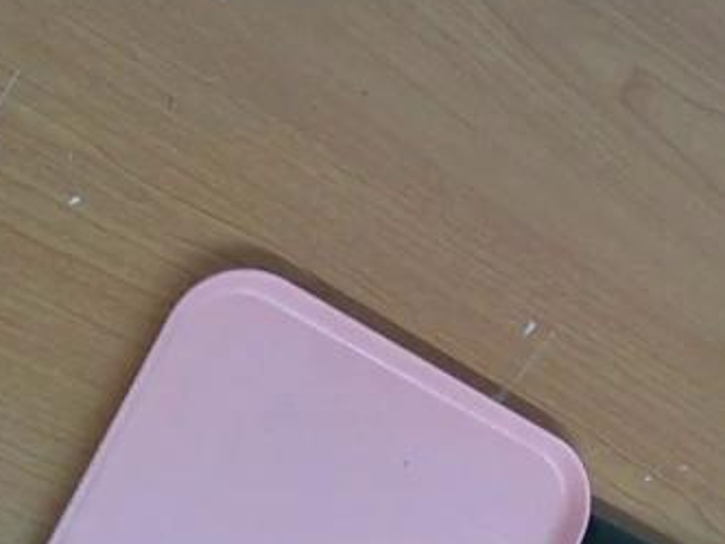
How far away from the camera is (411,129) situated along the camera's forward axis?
39.1 centimetres

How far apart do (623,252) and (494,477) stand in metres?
0.135

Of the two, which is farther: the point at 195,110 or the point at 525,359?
the point at 525,359

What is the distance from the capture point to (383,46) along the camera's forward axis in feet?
1.277

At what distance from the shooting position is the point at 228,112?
0.359m

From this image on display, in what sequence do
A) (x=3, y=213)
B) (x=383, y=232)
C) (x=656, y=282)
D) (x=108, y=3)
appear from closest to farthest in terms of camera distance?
(x=3, y=213), (x=108, y=3), (x=383, y=232), (x=656, y=282)

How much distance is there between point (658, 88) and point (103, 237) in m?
0.293

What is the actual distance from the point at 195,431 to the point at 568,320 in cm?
18.9

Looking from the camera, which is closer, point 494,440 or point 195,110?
point 195,110

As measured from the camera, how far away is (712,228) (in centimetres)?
45.9

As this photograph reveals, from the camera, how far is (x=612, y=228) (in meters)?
0.432

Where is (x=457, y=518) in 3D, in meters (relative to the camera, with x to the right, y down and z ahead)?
(0.043, 0.112, 0.381)

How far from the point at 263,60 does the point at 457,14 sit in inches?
3.92

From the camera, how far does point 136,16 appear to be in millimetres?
347

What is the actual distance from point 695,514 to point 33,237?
1.152 ft

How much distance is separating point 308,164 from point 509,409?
147mm

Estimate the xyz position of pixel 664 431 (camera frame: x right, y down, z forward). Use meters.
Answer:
(0.158, 0.083, 0.436)

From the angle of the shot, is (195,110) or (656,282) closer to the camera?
(195,110)

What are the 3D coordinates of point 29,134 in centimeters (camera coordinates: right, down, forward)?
(-12.4, -5.1, 32.8)

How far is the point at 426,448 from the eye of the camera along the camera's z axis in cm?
37.8

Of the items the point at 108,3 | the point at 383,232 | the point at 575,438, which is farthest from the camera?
the point at 575,438

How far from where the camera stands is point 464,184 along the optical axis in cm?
40.0

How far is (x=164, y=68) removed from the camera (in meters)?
0.350
